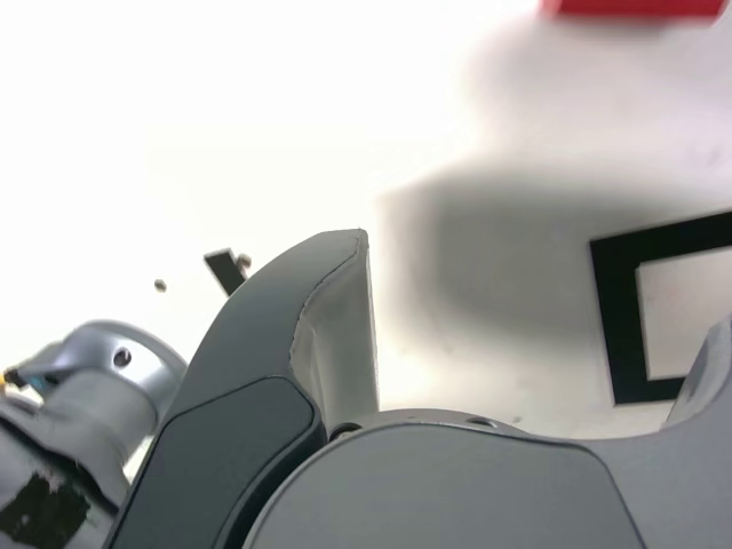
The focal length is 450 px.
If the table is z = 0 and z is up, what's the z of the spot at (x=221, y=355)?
13.7 cm.
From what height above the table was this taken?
18.8 cm.
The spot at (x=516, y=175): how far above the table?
0.0 cm.
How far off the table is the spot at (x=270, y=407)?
14.6 cm.
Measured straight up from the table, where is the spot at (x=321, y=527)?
16.3 cm.
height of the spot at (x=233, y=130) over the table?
0.0 cm.
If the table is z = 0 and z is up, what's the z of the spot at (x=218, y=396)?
14.5 cm.
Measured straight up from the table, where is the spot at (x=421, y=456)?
15.2 cm.
